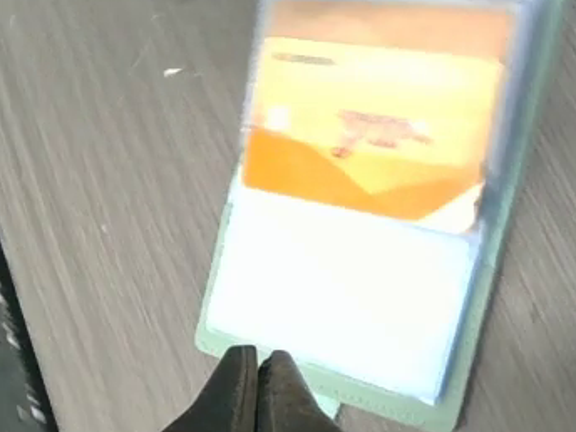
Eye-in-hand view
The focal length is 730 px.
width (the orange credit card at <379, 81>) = 8.7 cm.
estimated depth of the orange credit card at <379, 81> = 24.2 cm.
